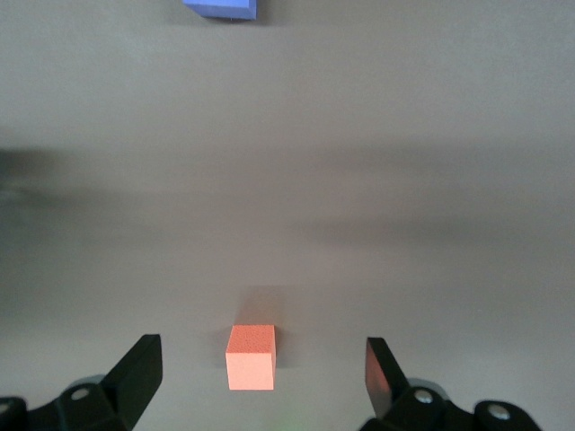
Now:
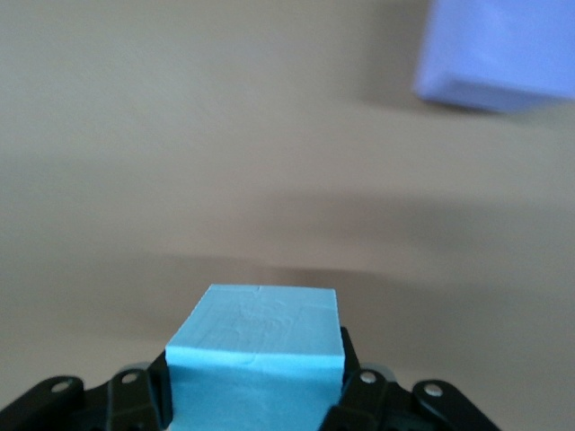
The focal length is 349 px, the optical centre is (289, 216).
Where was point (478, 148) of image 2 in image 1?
[239, 43]
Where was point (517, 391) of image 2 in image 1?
[297, 196]
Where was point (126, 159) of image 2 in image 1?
[32, 74]
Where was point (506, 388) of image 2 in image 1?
[290, 194]
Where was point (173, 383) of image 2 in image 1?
on the gripper
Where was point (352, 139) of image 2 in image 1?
[164, 46]
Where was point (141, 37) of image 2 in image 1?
out of view
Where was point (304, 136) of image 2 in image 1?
[135, 47]
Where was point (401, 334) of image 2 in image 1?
[221, 167]
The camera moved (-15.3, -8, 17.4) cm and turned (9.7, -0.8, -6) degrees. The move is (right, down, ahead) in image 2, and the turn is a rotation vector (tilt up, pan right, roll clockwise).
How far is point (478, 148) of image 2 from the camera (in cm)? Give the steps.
Match in image 1: (239, 43)
Lens distortion: small
With the camera's turn undone = (239, 43) rotated by (-9.7, 0.8, 6) degrees = (261, 108)
Disparity in x = 261 - 478 = -217 px
Pixels from centre = 261 - 289 = -28 px
Depth = (focal length * move right - pixels from centre * move ahead) / disparity = (349 * (-15.3) - (-28) * 17.4) / (-217) = (-5339.7 - (-487.2)) / (-217) = -4852.5 / (-217) = 22.4 cm
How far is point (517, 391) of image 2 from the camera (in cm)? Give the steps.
Match in image 1: (297, 196)
Lens distortion: small
With the camera's turn undone = (297, 196) rotated by (-9.7, 0.8, 6) degrees = (301, 256)
Disparity in x = 301 - 517 = -216 px
Pixels from centre = 301 - 289 = 12 px
Depth = (focal length * move right - pixels from centre * move ahead) / disparity = (349 * (-15.3) - 12 * 17.4) / (-216) = (-5339.7 - 208.8) / (-216) = -5548.5 / (-216) = 25.7 cm
